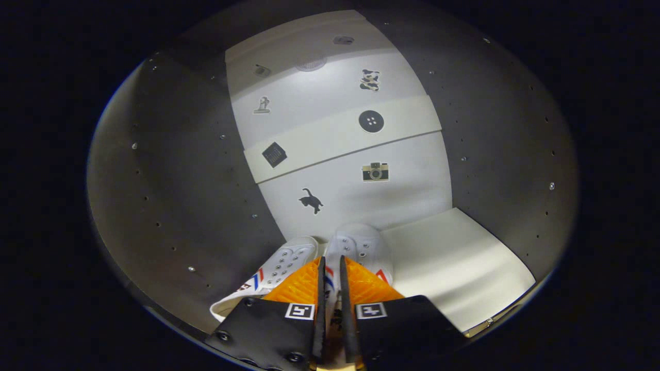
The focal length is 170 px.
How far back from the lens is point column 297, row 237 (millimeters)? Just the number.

296

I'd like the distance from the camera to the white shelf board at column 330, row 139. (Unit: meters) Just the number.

0.250

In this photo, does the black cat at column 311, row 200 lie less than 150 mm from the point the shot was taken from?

nope

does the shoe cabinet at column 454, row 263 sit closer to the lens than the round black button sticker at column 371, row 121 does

yep

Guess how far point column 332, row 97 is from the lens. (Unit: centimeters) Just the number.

23.0

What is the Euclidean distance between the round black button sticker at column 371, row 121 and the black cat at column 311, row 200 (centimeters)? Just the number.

17.7

